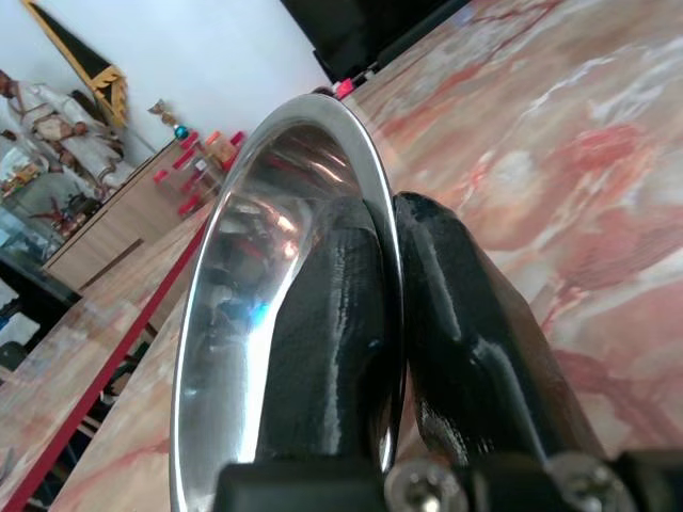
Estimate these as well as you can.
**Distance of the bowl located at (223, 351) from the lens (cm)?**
The depth is 20.4 centimetres.

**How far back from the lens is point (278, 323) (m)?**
0.071 metres.

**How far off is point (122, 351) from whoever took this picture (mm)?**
Roughly 742 millimetres from the viewpoint.

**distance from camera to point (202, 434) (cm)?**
Looks like 18.7 centimetres.

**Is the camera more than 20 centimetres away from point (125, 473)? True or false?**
True.

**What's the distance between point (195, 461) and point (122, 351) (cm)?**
I'd say 65.1 centimetres.

